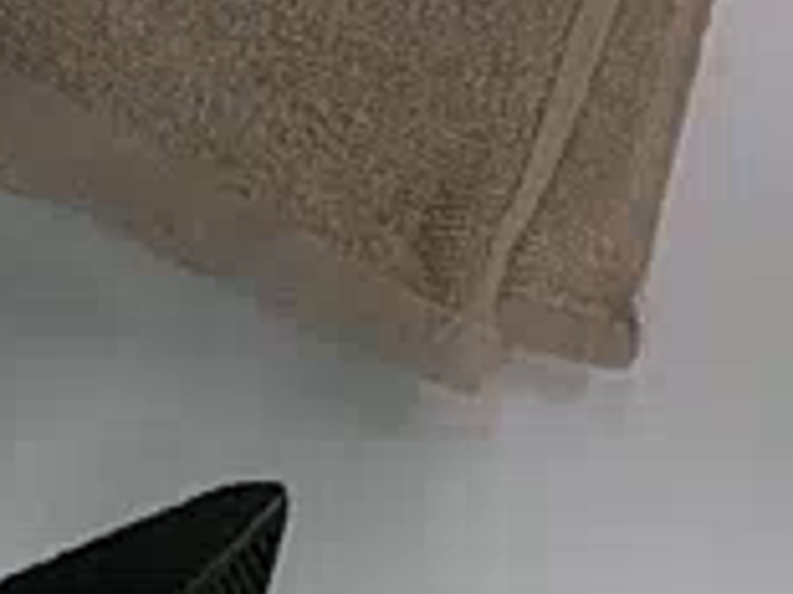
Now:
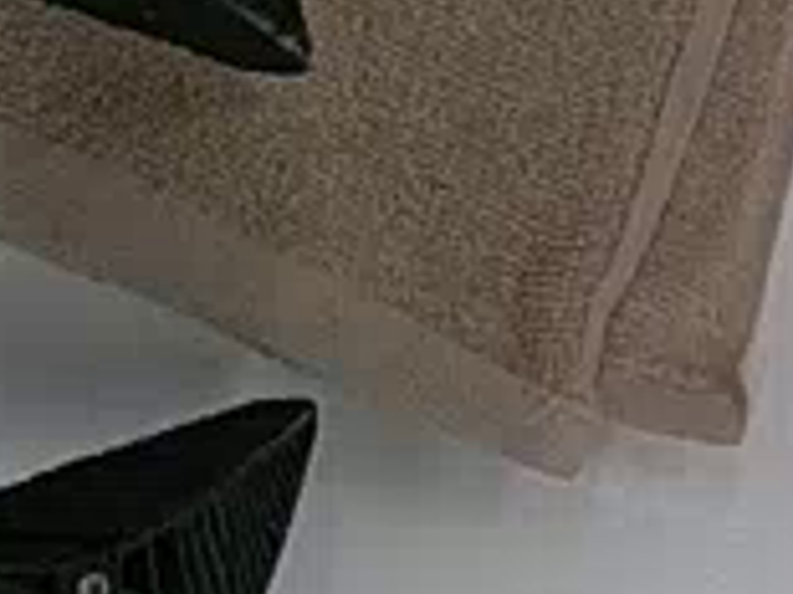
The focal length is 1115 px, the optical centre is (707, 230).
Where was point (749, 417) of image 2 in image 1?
[640, 346]
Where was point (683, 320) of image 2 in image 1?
[579, 255]
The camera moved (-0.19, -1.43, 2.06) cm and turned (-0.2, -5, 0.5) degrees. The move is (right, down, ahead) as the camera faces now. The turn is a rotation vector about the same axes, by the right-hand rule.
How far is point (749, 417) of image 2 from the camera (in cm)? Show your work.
Same point in image 1: (640, 346)
Lens distortion: small
With the camera's turn undone = (640, 346) rotated by (0.2, 5, -0.5) degrees = (738, 342)
Disparity in y = 342 − 417 = -75 px
Pixels from centre = 342 − 230 = 112 px
Depth = (focal length × move down − pixels from centre × move ahead) / disparity = (1115 × (-1.43) − 112 × 2.06) / (-75) = (-1594.45 − 230.72) / (-75) = -1825.17 / (-75) = 24.3 cm
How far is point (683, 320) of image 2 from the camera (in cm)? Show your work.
Same point in image 1: (579, 255)
Lens distortion: small
With the camera's turn undone = (579, 255) rotated by (0.2, 5, -0.5) degrees = (677, 252)
Disparity in y = 252 − 320 = -68 px
Pixels from centre = 252 − 230 = 22 px
Depth = (focal length × move down − pixels from centre × move ahead) / disparity = (1115 × (-1.43) − 22 × 2.06) / (-68) = (-1594.45 − 45.32) / (-68) = -1639.77 / (-68) = 24.1 cm
